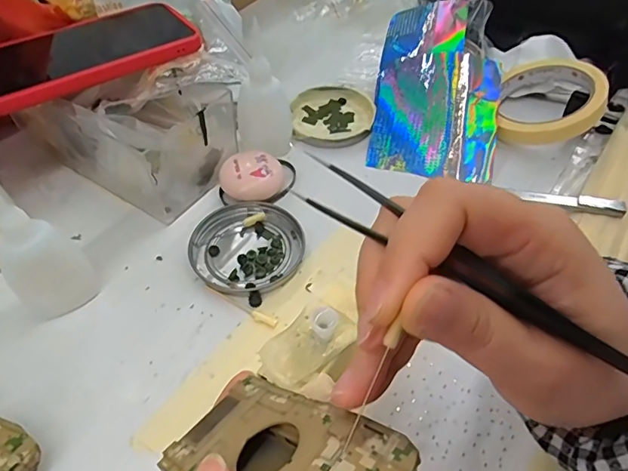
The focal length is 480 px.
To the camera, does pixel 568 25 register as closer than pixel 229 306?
No

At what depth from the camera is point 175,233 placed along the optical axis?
0.352 metres

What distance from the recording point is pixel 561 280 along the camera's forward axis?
14.9 cm

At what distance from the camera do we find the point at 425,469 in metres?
0.252

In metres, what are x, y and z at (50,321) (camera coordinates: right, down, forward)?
(-0.167, 0.055, 0.306)

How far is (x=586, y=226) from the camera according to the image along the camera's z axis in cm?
35.7

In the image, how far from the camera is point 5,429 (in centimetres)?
24.5

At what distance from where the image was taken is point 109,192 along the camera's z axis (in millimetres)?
380

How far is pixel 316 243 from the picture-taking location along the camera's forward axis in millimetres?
366

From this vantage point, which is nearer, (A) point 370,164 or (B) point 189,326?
(B) point 189,326

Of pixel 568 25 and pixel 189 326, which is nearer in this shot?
pixel 189 326

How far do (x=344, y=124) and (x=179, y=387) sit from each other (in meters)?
0.269

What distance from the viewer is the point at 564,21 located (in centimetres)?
47.6

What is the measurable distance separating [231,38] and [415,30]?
0.579ft

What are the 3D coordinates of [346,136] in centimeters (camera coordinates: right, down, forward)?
(2.8, -8.8, 42.6)

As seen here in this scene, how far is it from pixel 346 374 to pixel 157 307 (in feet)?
0.634

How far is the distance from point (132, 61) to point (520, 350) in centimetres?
34.0

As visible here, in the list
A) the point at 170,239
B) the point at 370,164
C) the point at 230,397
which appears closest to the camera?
the point at 230,397

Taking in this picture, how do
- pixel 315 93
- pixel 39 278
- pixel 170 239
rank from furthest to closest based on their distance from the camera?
pixel 315 93 → pixel 170 239 → pixel 39 278

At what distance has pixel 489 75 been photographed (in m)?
0.423

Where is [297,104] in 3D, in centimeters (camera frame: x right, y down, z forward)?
(-1.6, -12.4, 45.4)

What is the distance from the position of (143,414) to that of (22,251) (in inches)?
4.51

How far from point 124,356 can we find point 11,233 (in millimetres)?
95
